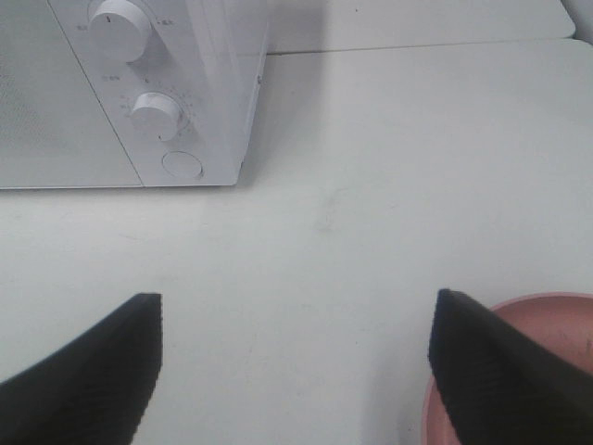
left or right of the jaws: the salmon-pink dish at pixel <547, 320>

right

How far past the fingertips, in the pointing direction, is the salmon-pink dish at pixel <547, 320> in inches?

6.8

